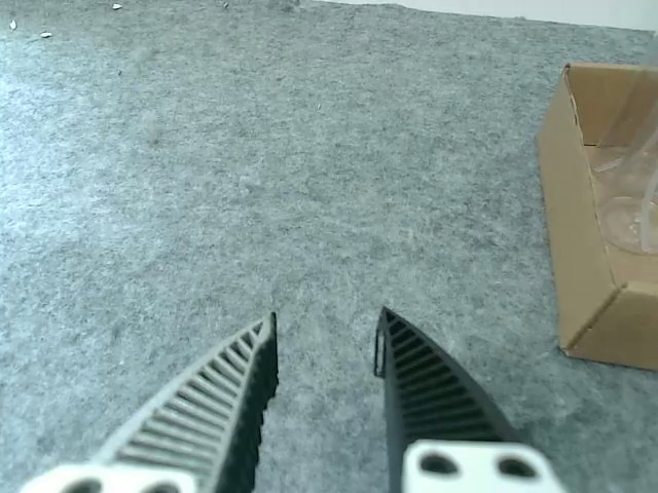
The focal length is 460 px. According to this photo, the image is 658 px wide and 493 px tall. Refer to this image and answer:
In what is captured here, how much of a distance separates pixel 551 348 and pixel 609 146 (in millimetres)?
149

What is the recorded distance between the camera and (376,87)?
353mm

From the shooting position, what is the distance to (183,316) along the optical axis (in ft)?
0.784

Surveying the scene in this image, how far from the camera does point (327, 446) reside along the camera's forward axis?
0.200m

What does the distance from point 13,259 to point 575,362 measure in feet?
1.002

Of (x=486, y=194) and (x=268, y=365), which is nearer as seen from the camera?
(x=268, y=365)

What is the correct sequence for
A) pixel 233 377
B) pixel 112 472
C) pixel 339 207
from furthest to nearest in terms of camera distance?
pixel 339 207, pixel 233 377, pixel 112 472

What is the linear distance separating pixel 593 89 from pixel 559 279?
13.1 centimetres

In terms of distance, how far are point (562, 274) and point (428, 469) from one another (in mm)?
185

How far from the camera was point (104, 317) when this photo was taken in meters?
0.240

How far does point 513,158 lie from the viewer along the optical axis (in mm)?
302

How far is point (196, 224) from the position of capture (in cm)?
27.7

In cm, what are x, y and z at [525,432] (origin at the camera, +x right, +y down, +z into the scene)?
(8.5, 7.9, 20.0)

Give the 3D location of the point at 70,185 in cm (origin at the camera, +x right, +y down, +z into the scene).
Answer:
(-16.8, -4.2, 30.2)

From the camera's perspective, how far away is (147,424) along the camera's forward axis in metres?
0.084

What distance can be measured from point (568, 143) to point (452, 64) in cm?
14.6

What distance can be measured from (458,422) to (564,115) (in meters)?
0.241

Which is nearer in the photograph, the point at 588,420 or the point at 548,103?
the point at 588,420

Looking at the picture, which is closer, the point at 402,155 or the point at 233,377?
the point at 233,377

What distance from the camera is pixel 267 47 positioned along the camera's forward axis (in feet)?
1.280

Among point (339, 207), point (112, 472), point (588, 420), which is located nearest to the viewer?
point (112, 472)

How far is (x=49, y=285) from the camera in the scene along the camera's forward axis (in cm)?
25.6

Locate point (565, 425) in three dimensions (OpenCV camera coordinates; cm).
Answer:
(10.3, 7.6, 20.1)
